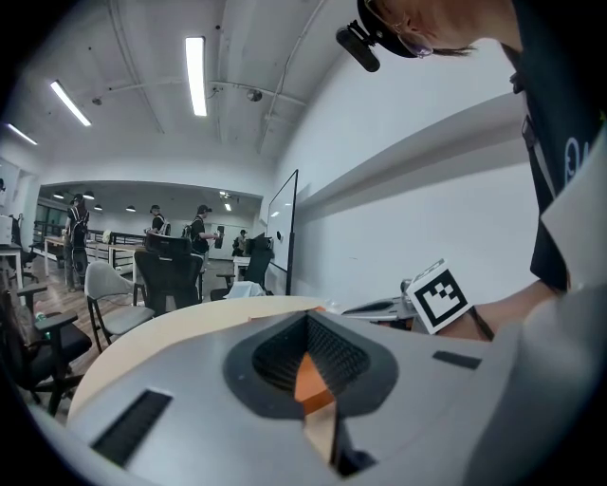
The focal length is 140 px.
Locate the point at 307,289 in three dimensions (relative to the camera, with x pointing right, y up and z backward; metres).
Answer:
(0.031, -0.490, -1.434)

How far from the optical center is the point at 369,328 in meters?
0.079

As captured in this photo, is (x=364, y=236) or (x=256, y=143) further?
(x=256, y=143)

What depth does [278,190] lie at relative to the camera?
97.53 inches

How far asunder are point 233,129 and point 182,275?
2879 mm

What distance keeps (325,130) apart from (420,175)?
3.050 ft

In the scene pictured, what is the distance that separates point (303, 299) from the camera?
760mm

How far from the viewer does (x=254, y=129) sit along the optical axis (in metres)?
2.294

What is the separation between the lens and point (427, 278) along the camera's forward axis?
13.3 centimetres

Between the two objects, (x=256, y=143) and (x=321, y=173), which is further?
(x=256, y=143)

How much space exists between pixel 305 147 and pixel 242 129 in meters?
1.906

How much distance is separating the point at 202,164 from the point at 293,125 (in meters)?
2.046

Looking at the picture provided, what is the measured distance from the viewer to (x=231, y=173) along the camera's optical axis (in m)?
2.724

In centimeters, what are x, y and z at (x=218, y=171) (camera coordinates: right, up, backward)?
(-183.5, 152.2, -259.5)

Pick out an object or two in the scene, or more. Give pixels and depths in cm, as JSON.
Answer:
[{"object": "whiteboard", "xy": [283, 227], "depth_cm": 138.5}]

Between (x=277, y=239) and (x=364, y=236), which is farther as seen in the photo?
(x=277, y=239)

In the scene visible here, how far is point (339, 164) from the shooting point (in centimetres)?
85.6

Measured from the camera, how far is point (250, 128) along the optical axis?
7.426 feet
